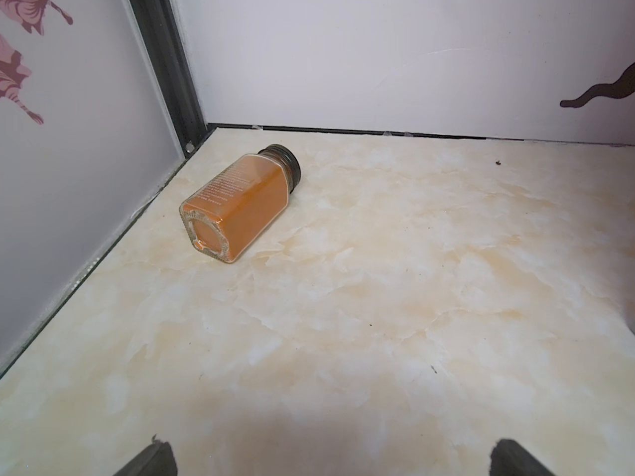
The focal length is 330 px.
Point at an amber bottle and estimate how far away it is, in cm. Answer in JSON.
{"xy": [235, 206], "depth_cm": 24.7}
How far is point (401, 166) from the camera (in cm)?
35.1
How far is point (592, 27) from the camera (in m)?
0.339
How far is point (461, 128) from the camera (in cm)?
41.8
